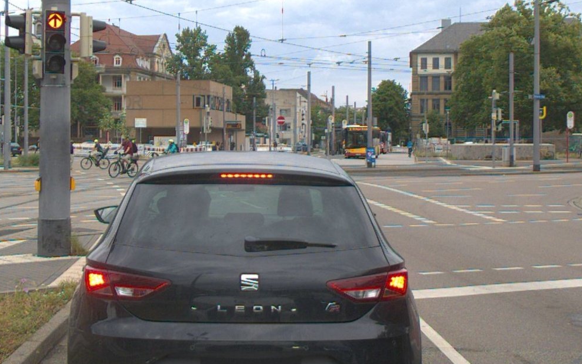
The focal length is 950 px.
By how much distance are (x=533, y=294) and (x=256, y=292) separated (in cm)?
675

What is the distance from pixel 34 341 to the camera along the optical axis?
6.66m

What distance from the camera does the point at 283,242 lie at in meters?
4.27

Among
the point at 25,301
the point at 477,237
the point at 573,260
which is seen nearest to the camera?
the point at 25,301

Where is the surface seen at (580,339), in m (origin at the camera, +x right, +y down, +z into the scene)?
(2.35, 1.21, 7.91)

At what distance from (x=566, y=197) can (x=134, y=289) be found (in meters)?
26.8

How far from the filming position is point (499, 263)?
1315 centimetres

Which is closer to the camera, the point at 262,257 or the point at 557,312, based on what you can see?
the point at 262,257

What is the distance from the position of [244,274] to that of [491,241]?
508 inches

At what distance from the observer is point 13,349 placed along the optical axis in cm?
655

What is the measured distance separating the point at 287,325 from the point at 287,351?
105 mm

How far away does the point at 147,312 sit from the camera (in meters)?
4.18

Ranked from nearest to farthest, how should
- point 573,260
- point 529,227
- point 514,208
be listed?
point 573,260, point 529,227, point 514,208

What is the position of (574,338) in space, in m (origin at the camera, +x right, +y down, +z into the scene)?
(2.28, 1.20, 7.83)

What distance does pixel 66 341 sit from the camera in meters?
7.27

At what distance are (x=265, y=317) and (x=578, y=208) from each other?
22.3 metres

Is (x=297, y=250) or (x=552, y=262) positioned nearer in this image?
(x=297, y=250)

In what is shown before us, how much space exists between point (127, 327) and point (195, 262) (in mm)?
400

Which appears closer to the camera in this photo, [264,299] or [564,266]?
[264,299]

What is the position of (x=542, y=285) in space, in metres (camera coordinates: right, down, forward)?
(2.86, 1.11, 11.06)

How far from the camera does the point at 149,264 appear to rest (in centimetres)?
427

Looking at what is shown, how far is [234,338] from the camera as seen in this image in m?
4.19

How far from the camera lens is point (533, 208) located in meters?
25.0
